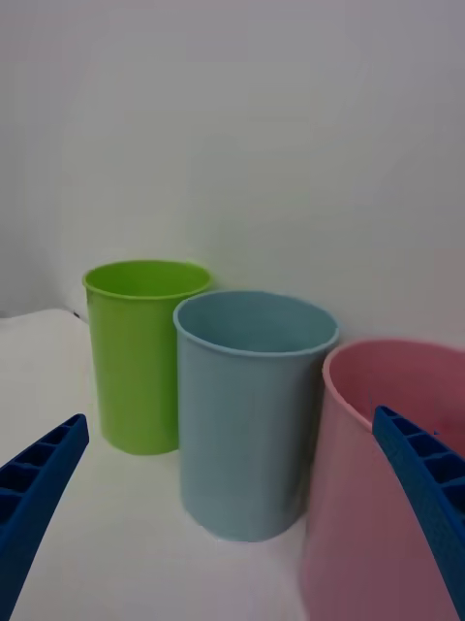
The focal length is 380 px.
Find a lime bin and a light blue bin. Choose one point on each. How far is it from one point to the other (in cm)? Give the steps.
Lime bin: at (144, 349), depth ≈ 43.4 cm
Light blue bin: at (254, 408), depth ≈ 32.4 cm
Offset across the image ≈ 12.3 cm
Depth offset = 43.4 − 32.4 = 11.0 cm
Distance = √(offset across the image² + depth offset²) = √(12.3² + 11.0²) = 16.5 cm
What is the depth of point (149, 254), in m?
0.626
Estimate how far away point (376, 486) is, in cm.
23.4
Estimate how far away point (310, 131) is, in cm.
38.8
